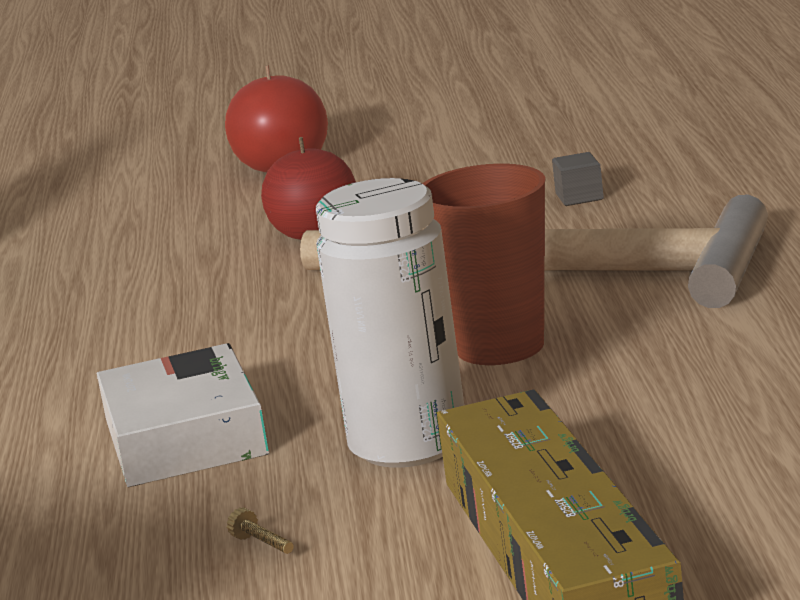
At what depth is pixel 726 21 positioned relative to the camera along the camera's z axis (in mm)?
1674

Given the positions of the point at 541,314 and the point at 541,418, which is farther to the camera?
the point at 541,314

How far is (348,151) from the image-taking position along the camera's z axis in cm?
148.1

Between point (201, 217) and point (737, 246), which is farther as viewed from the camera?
point (201, 217)

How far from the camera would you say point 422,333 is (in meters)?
0.97

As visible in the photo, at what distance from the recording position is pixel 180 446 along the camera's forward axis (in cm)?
101.5

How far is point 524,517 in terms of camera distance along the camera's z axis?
33.48 inches

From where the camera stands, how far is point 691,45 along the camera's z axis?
1.62 m

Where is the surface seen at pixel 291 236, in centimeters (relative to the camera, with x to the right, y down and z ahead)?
(-7.0, -4.1, 130.5)

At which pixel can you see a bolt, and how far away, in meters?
[249, 526], 0.941 meters

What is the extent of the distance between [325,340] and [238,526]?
23.2 cm

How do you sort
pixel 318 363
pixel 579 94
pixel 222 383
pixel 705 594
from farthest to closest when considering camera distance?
pixel 579 94 > pixel 318 363 > pixel 222 383 > pixel 705 594

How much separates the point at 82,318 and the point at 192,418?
0.821 ft

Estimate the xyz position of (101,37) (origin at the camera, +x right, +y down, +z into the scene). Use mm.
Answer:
(-281, -247, 1908)

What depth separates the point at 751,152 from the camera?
1.36 metres

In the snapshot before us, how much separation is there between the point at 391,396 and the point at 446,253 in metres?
0.12

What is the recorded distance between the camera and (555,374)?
107.4 cm

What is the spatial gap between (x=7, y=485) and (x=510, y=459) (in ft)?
0.94

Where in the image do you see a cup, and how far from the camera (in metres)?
(494, 258), 1.065 metres
